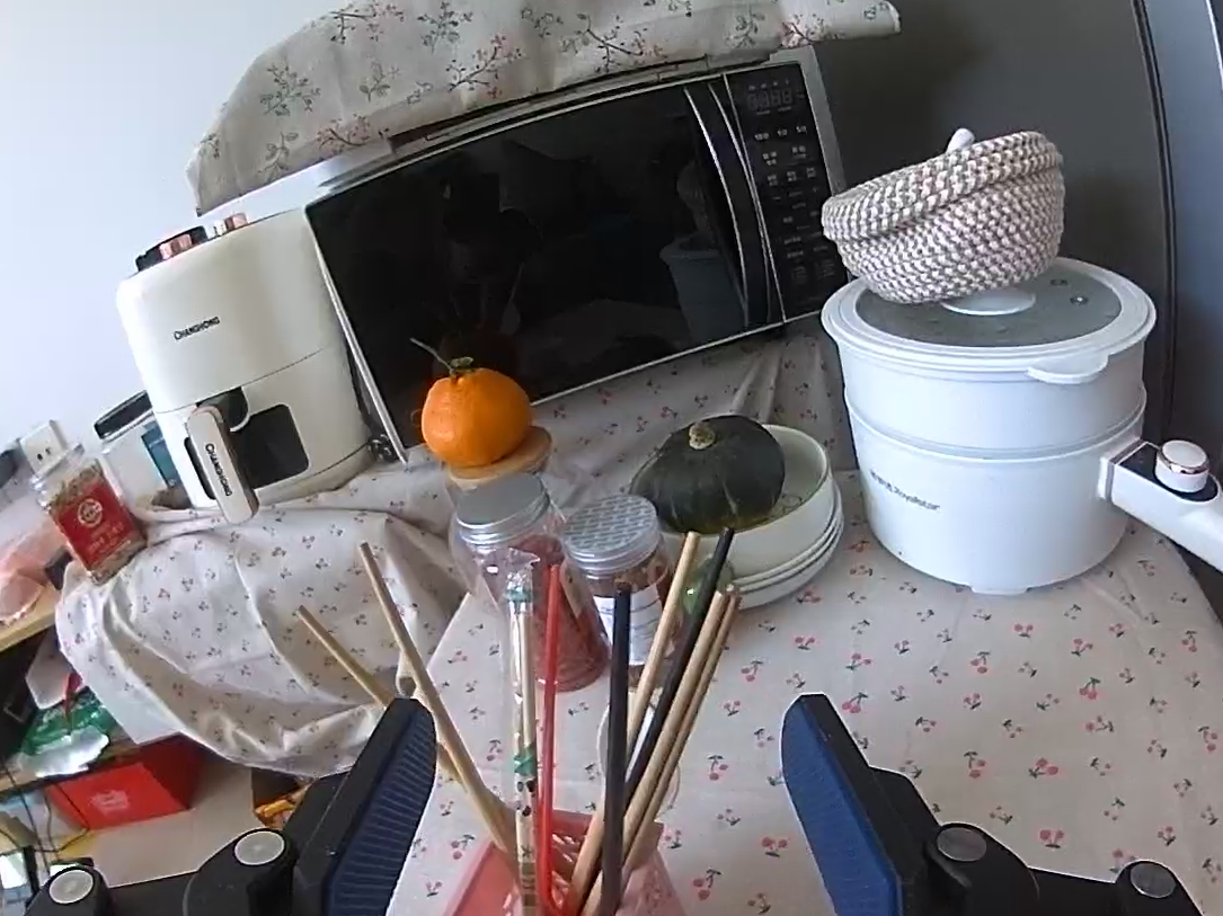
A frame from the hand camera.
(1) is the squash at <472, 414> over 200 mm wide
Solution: no
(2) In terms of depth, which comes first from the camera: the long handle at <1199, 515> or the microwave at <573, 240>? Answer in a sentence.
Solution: The nearer to the camera, of the long handle at <1199, 515> and the microwave at <573, 240>, is the long handle.
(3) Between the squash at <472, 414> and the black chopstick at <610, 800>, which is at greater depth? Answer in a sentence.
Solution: In this photo, of the squash at <472, 414> and the black chopstick at <610, 800>, the more distant one is the squash.
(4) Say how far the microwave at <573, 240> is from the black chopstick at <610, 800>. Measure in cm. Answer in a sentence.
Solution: The 3D distance between the microwave at <573, 240> and the black chopstick at <610, 800> comes to 45.6 cm.
